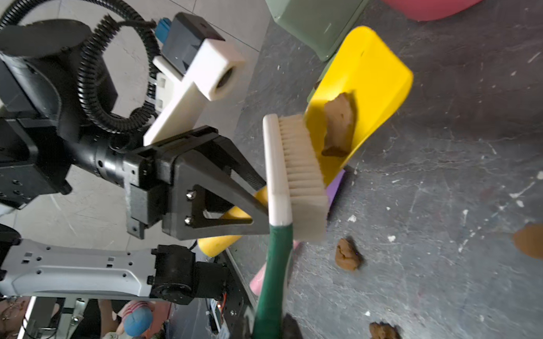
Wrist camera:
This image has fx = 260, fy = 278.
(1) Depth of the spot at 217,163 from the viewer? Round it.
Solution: 23 cm from the camera.
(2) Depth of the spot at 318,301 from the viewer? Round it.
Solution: 31 cm from the camera.
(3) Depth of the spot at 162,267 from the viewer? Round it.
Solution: 44 cm from the camera.
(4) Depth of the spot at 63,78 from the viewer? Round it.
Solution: 18 cm from the camera.
